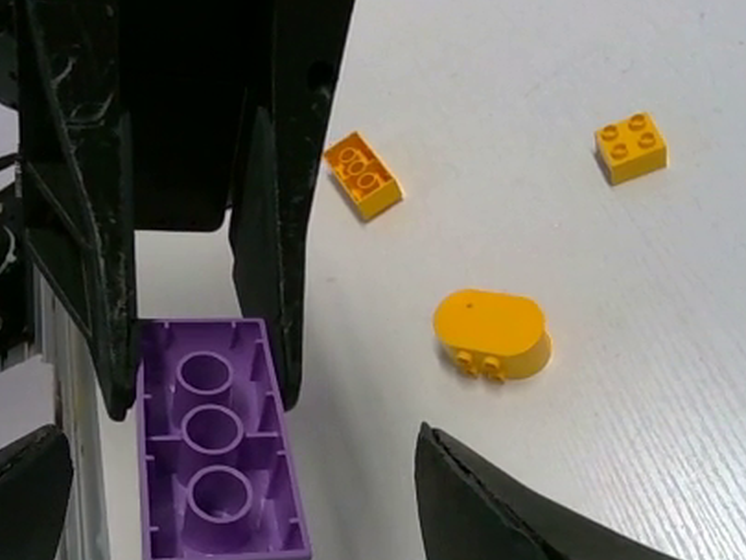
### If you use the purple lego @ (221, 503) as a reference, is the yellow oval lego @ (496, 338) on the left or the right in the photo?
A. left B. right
B

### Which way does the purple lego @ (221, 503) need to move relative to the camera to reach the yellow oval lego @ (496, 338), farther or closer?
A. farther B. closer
A

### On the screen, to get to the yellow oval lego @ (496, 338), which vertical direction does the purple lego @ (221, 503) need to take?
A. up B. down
A

